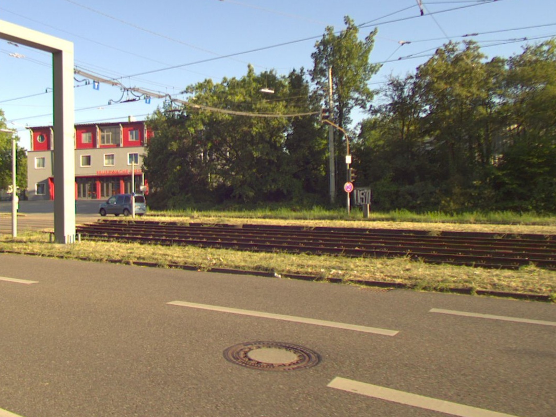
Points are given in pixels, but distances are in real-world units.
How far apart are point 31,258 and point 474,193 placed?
1154 inches

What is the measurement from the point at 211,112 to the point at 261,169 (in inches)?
341

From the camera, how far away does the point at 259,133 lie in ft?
136

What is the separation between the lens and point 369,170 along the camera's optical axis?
147 feet

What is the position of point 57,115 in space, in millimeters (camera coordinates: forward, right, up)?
(14203, -6353, 2636)

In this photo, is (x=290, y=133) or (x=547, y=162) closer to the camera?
(x=547, y=162)

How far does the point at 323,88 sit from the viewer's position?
42414 mm

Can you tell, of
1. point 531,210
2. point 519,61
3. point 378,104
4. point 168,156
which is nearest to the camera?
point 531,210

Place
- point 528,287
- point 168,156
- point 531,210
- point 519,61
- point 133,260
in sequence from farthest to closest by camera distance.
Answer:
point 168,156, point 519,61, point 531,210, point 133,260, point 528,287

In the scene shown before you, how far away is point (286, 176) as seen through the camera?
141 ft

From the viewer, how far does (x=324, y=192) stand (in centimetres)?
4412

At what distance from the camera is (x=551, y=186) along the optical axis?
34193 millimetres

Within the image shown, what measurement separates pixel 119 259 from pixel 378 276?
5.97 metres

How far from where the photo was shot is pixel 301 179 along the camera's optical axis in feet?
153

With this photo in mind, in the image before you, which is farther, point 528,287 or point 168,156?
point 168,156

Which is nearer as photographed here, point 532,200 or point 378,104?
point 532,200

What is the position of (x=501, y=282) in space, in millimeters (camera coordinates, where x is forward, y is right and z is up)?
(8865, 3373, -1095)

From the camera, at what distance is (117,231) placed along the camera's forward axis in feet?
73.5

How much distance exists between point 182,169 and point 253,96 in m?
9.28

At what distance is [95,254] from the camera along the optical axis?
492 inches

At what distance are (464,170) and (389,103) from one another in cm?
701

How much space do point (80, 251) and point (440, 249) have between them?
9.54m

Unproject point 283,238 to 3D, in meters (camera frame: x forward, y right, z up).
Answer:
(18.69, 0.14, -1.02)
